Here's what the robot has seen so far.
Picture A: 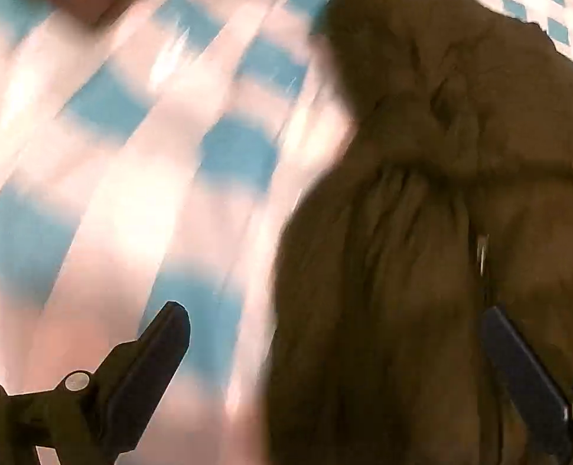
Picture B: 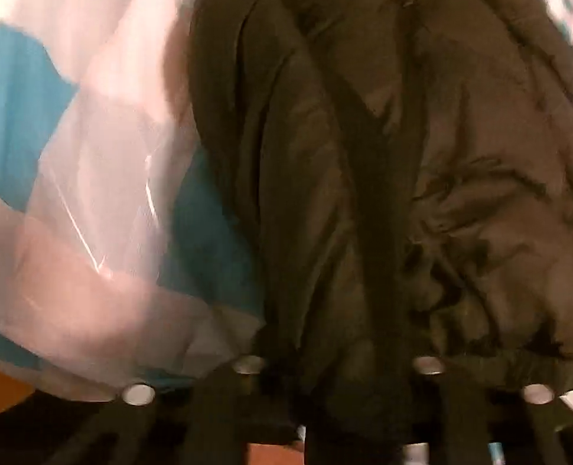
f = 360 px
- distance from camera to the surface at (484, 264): 17 cm
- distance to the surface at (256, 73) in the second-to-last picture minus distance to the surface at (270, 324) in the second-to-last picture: 7 cm
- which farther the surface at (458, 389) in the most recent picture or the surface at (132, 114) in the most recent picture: the surface at (132, 114) in the most recent picture
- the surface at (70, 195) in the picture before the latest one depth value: 19 cm
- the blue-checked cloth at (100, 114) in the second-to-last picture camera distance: 21 cm
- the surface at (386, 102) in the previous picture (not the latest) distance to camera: 26 cm
